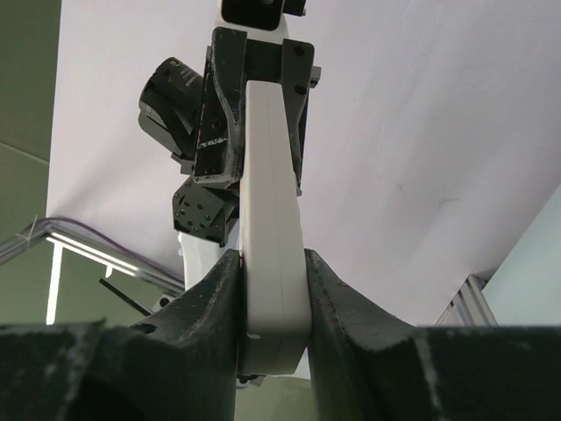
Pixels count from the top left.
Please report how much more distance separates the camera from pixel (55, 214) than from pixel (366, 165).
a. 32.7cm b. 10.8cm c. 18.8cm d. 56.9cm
c.
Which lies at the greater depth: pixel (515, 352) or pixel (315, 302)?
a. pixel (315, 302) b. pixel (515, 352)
a.
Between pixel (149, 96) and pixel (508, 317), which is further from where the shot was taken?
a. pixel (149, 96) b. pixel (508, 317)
b.
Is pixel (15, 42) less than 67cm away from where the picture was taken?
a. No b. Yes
a.
